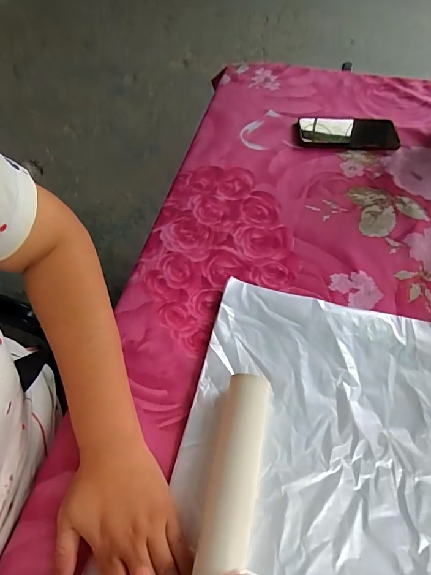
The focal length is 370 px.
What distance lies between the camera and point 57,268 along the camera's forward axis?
1.002 ft

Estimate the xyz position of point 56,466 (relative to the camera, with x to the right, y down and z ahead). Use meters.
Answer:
(-0.151, 0.169, 0.346)

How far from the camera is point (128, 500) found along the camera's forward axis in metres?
0.299

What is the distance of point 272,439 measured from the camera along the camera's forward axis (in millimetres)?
351

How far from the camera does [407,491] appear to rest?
0.327 meters

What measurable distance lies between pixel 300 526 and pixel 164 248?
0.344 m

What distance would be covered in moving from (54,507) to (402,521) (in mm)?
304

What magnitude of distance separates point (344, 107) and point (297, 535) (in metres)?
0.637

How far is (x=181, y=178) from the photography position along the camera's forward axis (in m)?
0.573

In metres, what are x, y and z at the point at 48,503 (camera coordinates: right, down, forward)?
(-0.150, 0.193, 0.328)

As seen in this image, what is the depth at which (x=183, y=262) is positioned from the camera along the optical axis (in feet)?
1.569

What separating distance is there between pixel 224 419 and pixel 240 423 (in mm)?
18

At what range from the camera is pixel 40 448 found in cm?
37.4

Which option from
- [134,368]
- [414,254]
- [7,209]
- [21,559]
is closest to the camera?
[7,209]

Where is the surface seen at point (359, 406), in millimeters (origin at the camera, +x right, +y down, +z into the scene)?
(144, 119, 367)

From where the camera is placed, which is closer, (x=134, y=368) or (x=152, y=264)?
(x=134, y=368)

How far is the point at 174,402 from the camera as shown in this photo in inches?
14.89

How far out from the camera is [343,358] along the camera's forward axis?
393mm

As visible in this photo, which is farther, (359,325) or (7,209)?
(359,325)

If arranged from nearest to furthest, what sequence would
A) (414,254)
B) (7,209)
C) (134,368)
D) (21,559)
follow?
(7,209) → (21,559) → (134,368) → (414,254)

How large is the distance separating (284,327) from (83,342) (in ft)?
0.710

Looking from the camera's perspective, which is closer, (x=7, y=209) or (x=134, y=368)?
(x=7, y=209)

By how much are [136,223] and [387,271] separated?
99.4 centimetres
